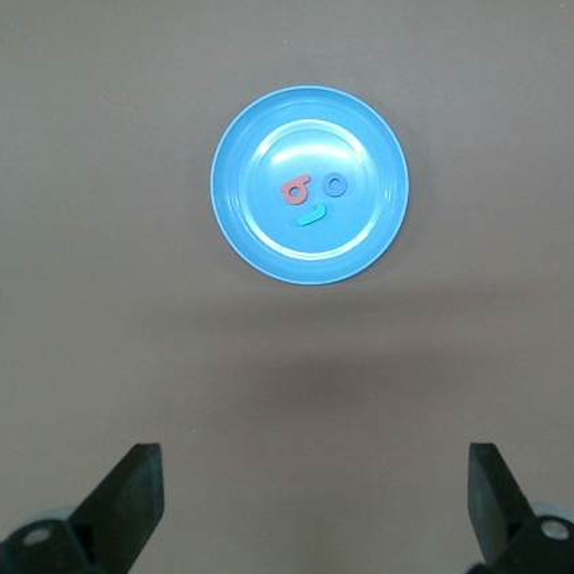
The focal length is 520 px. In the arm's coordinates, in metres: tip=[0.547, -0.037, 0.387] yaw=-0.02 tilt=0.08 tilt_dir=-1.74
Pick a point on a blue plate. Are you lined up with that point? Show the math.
Blue plate: pixel (252, 219)
Going straight down, the gripper lands at: (344, 258)
Offset right in the image ~ -0.094 m
Offset up in the image ~ 0.042 m
Image right, in the arm's axes = (cos(yaw), sin(yaw)) = (cos(-0.02), sin(-0.02)) = (1.000, -0.020)
Image up, in the arm's axes = (-sin(yaw), cos(yaw)) = (0.020, 1.000)
Move = offset right * image right + offset up * image up = -0.094 * (1.000, -0.020) + 0.042 * (0.020, 1.000) = (-0.093, 0.044) m
New position = tip + move = (0.547, -0.037) + (-0.093, 0.044) = (0.454, 0.007) m
Distance to move = sqrt((-0.093)**2 + 0.044**2) = 0.103 m
Lined up (within 0.02 m)? 0.103 >= 0.02, so no
